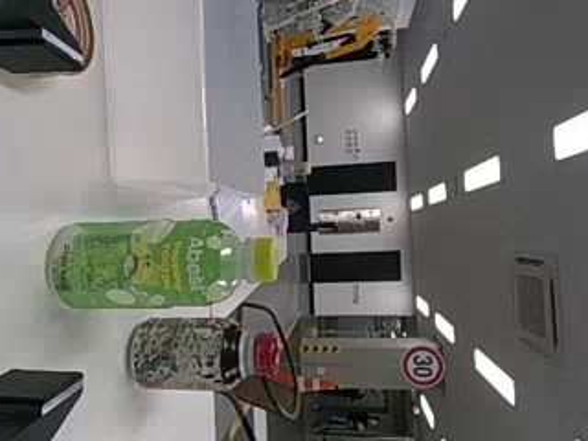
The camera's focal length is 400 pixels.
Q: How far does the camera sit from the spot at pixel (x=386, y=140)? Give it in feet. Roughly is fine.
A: I'd estimate 27 feet.
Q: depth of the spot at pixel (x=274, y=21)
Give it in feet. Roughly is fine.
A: It's 18 feet away.
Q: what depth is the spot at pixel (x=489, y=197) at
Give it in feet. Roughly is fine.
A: Estimated at 16 feet.
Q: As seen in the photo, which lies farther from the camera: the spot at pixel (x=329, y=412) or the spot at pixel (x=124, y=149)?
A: The spot at pixel (x=329, y=412), by depth.
